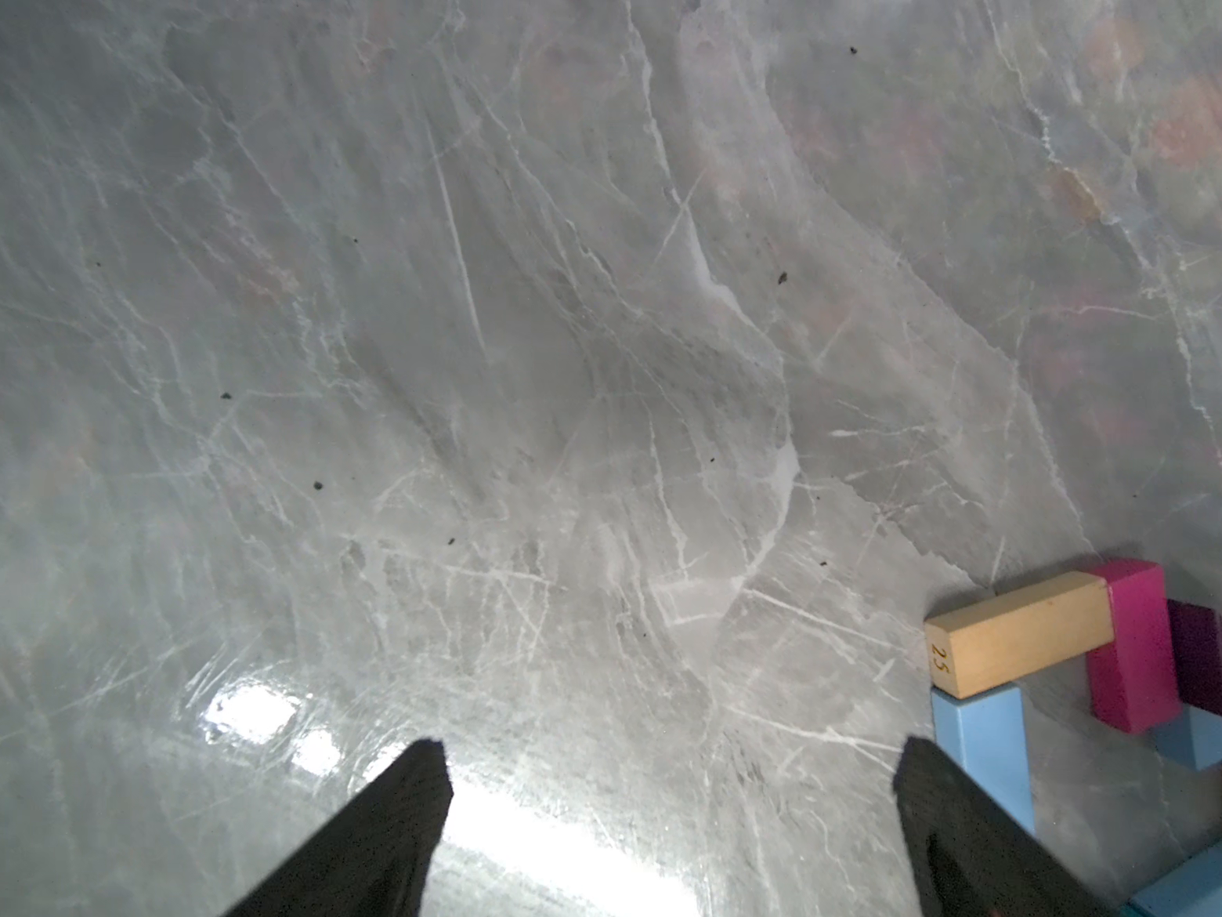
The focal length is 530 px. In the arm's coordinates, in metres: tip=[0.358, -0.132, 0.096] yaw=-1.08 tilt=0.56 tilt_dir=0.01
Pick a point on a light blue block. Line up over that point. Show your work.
Light blue block: at (1210, 897)
Where the gripper would land: (615, 632)
Error right in the image ≈ 0.254 m
Error up in the image ≈ -0.120 m
Image right, in the arm's axes = (cos(yaw), sin(yaw)) = (cos(-1.08), sin(-1.08)) = (0.471, -0.882)
Image up, in the arm's axes = (-sin(yaw), cos(yaw)) = (0.882, 0.471)
Move = error right · image right + error up · image up = 0.254 · (0.471, -0.882) + (-0.120) · (0.882, 0.471) = (0.014, -0.281) m
Goal = tip + move = (0.358, -0.132) + (0.014, -0.281) = (0.372, -0.413) m
Distance to move = √(0.014² + (-0.281)²) = 0.281 m
Lined up before moving (within 0.02 m)? 0.281 ≥ 0.02, so no
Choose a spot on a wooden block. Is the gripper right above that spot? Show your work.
Wooden block: at (991, 643)
Where the gripper would land: (615, 632)
Error right in the image ≈ 0.139 m
Error up in the image ≈ -0.010 m
Image right, in the arm's axes = (cos(yaw), sin(yaw)) = (cos(-1.08), sin(-1.08)) = (0.471, -0.882)
Image up, in the arm's axes = (-sin(yaw), cos(yaw)) = (0.882, 0.471)
Move = error right · image right + error up · image up = 0.139 · (0.471, -0.882) + (-0.010) · (0.882, 0.471) = (0.057, -0.127) m
Goal = tip + move = (0.358, -0.132) + (0.057, -0.127) = (0.415, -0.259) m
Distance to move = √(0.057² + (-0.127)²) = 0.139 m
Lined up (within 0.02 m)? 0.139 ≥ 0.02, so no
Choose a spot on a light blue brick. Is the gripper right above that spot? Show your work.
Light blue brick: at (1200, 737)
Where the gripper would land: (615, 632)
Error right in the image ≈ 0.245 m
Error up in the image ≈ -0.054 m
Image right, in the arm's axes = (cos(yaw), sin(yaw)) = (cos(-1.08), sin(-1.08)) = (0.471, -0.882)
Image up, in the arm's axes = (-sin(yaw), cos(yaw)) = (0.882, 0.471)
Move = error right · image right + error up · image up = 0.245 · (0.471, -0.882) + (-0.054) · (0.882, 0.471) = (0.068, -0.242) m
Goal = tip + move = (0.358, -0.132) + (0.068, -0.242) = (0.426, -0.374) m
Distance to move = √(0.068² + (-0.242)²) = 0.251 m
Lined up (within 0.02 m)? 0.251 ≥ 0.02, so no
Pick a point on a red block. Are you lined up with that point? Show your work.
Red block: at (1132, 668)
Where the gripper would land: (615, 632)
Error right in the image ≈ 0.207 m
Error up in the image ≈ -0.024 m
Image right, in the arm's axes = (cos(yaw), sin(yaw)) = (cos(-1.08), sin(-1.08)) = (0.471, -0.882)
Image up, in the arm's axes = (-sin(yaw), cos(yaw)) = (0.882, 0.471)
Move = error right · image right + error up · image up = 0.207 · (0.471, -0.882) + (-0.024) · (0.882, 0.471) = (0.076, -0.194) m
Goal = tip + move = (0.358, -0.132) + (0.076, -0.194) = (0.434, -0.326) m
Distance to move = √(0.076² + (-0.194)²) = 0.208 m
Lined up (within 0.02 m)? 0.208 ≥ 0.02, so no
